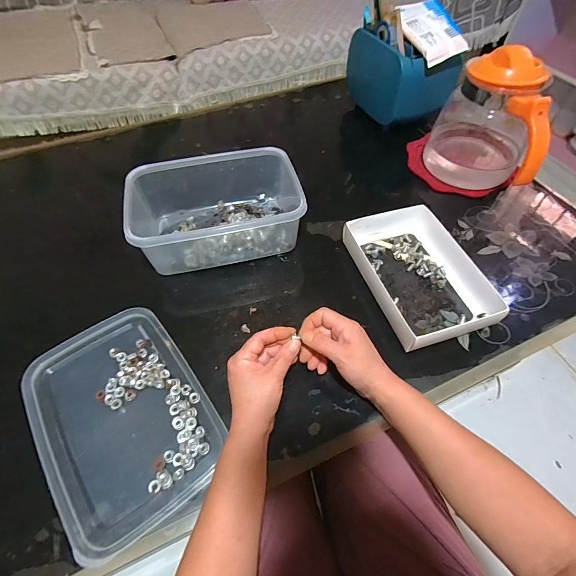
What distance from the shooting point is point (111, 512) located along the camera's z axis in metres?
0.334

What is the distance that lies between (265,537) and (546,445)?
2.439 ft

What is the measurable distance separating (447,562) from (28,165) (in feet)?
7.360

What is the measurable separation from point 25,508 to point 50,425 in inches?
3.05

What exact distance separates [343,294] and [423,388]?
16.0 cm

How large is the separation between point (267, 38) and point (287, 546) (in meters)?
1.311

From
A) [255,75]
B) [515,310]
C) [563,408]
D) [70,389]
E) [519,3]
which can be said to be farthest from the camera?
[519,3]

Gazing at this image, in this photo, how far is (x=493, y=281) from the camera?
19.25 inches

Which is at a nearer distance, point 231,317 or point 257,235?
point 231,317

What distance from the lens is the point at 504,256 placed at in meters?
0.521

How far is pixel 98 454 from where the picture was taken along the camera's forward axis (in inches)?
14.32

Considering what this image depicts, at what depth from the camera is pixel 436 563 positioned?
1.144ft

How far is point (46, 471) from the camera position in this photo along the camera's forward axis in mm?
348

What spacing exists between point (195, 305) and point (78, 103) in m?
0.932

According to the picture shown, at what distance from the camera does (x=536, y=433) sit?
79.4 cm

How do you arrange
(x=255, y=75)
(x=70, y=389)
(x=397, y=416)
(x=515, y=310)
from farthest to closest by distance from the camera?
(x=255, y=75)
(x=515, y=310)
(x=70, y=389)
(x=397, y=416)

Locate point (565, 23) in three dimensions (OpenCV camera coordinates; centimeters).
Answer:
(101.7, -96.9, 125.5)

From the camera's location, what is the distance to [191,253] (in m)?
0.511

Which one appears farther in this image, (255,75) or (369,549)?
(255,75)

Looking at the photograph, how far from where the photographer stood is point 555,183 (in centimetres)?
137.3

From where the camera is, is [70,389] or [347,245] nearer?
[70,389]

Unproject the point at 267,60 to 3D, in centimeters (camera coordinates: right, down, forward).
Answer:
(-6.9, -75.6, 113.6)

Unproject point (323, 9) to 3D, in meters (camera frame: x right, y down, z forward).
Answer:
(0.126, -1.002, 1.232)
